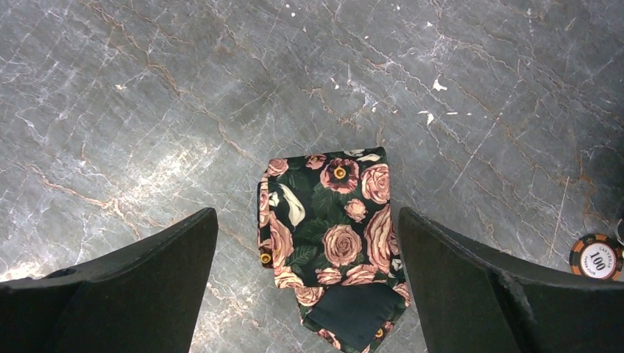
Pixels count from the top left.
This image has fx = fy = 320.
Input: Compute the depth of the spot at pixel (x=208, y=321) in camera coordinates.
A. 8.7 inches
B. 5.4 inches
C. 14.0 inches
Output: A
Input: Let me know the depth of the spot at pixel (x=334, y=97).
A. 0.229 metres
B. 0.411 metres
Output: A
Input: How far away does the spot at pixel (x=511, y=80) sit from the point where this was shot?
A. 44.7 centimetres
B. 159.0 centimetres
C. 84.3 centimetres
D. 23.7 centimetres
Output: D
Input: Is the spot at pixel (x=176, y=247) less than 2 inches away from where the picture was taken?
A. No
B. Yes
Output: A
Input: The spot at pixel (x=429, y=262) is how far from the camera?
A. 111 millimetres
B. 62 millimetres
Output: A
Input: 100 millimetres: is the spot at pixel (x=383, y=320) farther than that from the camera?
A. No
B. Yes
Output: B
